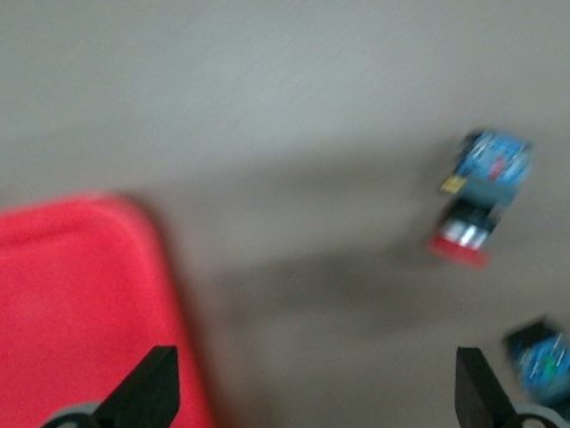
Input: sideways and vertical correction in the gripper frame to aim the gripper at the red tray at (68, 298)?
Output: left 169 mm, down 26 mm
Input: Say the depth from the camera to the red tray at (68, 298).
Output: approx. 298 mm
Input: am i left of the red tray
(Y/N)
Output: N
